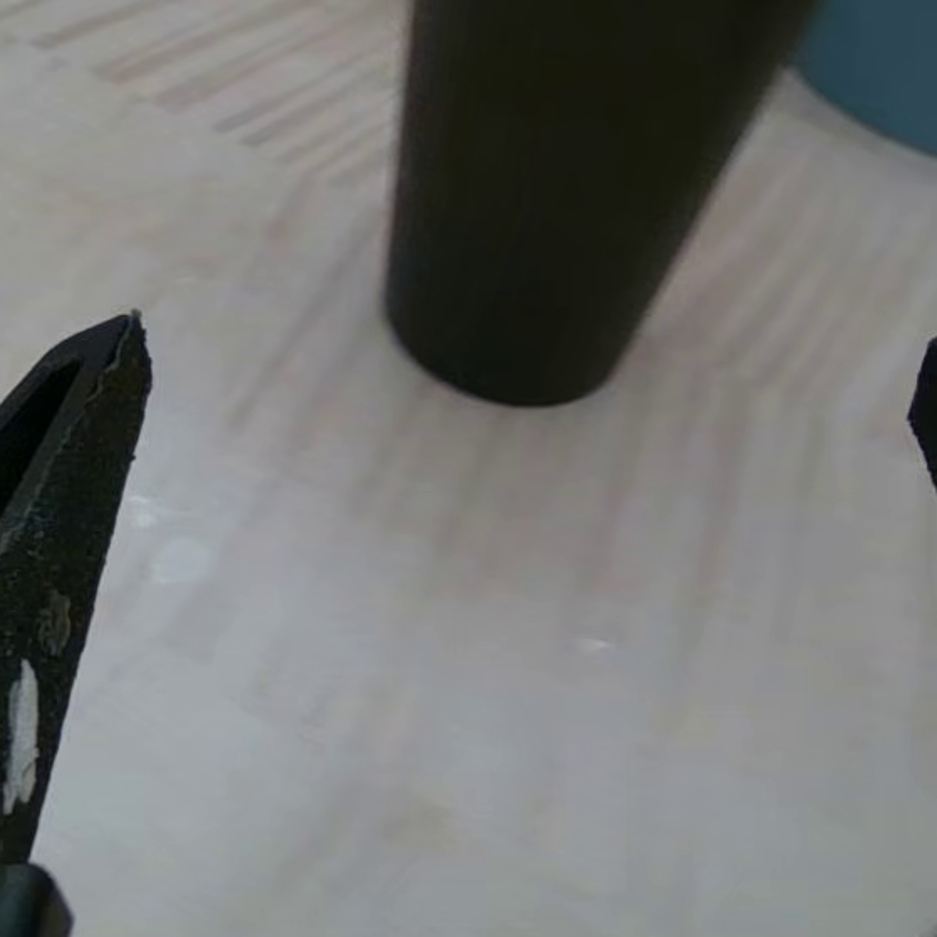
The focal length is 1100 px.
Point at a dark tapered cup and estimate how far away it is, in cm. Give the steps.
Pixel: (540, 143)
Edges: (408, 73), (755, 108)
Span in the image = sqrt((755 - 408)^2 + (108 - 73)^2) = 349 px
Real span: about 6.7 cm
Distance from the camera = focal length * real span / span in the image = 1100 * 6.7 / 349 = 21.1 cm
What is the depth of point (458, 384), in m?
0.249
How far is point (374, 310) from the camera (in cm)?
26.2
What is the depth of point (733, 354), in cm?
27.5
